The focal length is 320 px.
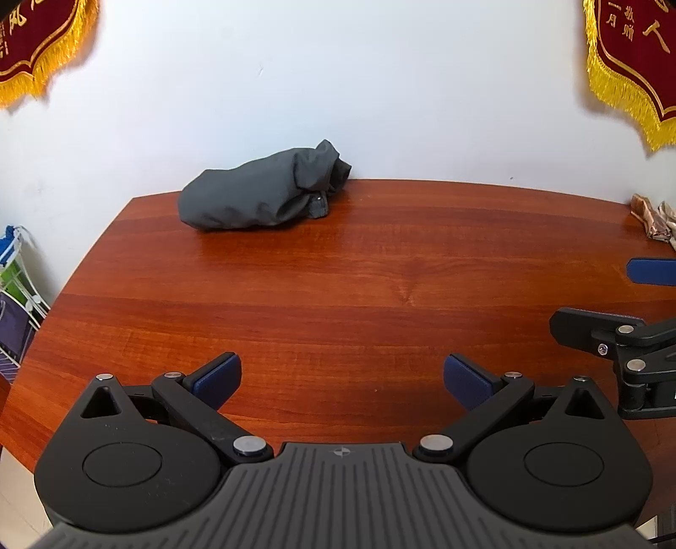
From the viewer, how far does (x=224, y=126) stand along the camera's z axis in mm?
608

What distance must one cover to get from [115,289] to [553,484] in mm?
660

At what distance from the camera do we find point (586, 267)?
0.48 m

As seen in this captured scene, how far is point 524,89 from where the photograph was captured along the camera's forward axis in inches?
19.87

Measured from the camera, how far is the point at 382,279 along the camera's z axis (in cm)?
48.1

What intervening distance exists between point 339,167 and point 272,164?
162mm

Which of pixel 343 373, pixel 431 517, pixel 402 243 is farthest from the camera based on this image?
pixel 402 243

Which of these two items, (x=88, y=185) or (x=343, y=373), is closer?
(x=343, y=373)

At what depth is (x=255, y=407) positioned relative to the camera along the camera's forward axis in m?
0.34

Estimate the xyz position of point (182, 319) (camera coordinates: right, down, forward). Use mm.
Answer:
(-250, 62, 441)

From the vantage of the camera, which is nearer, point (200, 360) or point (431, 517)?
point (431, 517)

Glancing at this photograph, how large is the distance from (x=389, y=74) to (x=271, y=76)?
0.24 meters

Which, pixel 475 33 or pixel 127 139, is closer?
pixel 475 33

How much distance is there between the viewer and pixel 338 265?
50.7 centimetres

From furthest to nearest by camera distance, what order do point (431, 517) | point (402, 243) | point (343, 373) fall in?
point (402, 243) > point (343, 373) > point (431, 517)

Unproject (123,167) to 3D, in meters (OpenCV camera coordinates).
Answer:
(-0.598, -0.304, 0.661)

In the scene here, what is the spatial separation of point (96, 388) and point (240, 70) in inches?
25.99

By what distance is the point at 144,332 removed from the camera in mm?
423

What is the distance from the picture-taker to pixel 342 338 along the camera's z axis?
0.41 metres

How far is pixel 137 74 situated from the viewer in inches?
19.52

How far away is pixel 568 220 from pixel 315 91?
619 mm

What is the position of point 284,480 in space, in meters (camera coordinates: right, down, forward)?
(-0.011, 0.038, 0.050)

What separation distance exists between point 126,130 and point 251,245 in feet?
1.63
